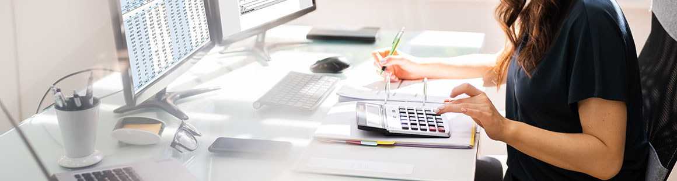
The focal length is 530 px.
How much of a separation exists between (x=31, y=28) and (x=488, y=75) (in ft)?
3.88

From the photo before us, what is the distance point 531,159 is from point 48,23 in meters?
1.30

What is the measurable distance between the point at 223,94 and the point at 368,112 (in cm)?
39

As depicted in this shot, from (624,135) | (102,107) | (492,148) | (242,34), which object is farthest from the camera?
(492,148)

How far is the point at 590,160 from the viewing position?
857mm

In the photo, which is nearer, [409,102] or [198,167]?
[198,167]

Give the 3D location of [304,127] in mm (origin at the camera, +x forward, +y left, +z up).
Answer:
(1039, 66, -73)

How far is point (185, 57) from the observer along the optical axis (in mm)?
1150

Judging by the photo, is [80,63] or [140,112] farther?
[80,63]

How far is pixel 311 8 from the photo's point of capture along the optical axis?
5.61ft

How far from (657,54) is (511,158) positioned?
34 cm

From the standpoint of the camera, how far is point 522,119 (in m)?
1.01

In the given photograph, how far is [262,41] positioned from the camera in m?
1.65

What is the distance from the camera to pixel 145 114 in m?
1.08

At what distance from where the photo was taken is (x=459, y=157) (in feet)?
2.92

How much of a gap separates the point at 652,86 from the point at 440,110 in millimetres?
431

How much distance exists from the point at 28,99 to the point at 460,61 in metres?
1.05

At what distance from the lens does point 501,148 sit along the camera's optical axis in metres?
1.89

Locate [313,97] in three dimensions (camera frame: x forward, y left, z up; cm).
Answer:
(120, 6, -2)

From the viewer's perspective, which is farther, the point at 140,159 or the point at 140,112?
the point at 140,112

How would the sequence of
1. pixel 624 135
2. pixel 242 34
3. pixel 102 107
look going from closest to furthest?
pixel 624 135, pixel 102 107, pixel 242 34

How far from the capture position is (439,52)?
1577 millimetres

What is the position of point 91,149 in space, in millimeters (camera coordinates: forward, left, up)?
(889, 413, -98)
